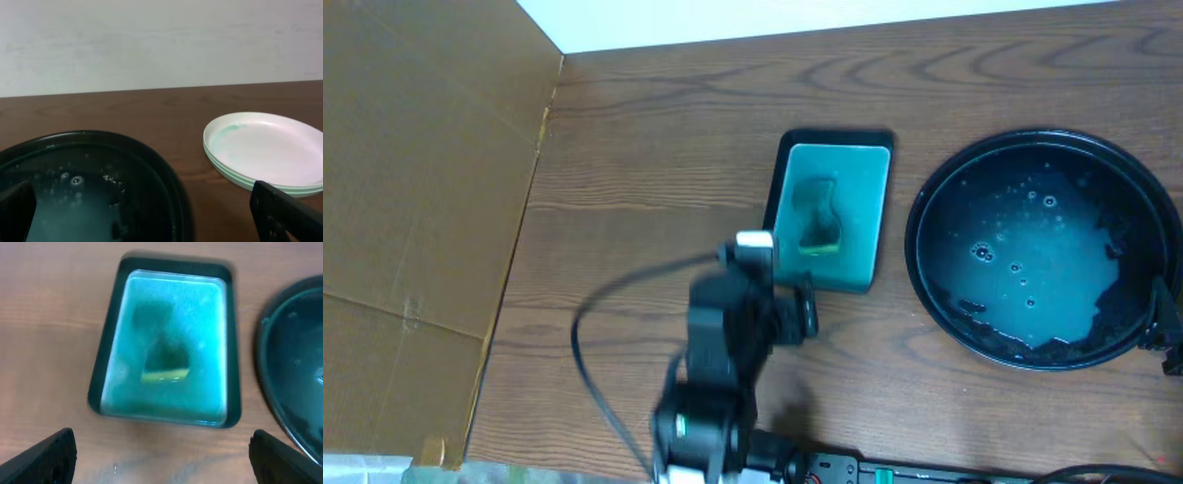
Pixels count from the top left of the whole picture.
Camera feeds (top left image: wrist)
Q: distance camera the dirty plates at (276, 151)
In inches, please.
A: 14.2 inches
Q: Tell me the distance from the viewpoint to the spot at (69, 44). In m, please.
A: 0.545 meters
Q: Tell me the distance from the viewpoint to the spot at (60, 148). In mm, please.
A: 381 millimeters
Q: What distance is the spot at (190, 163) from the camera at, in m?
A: 0.349 meters
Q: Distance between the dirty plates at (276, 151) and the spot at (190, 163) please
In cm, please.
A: 13.6 centimeters
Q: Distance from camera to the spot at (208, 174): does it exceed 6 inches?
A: yes
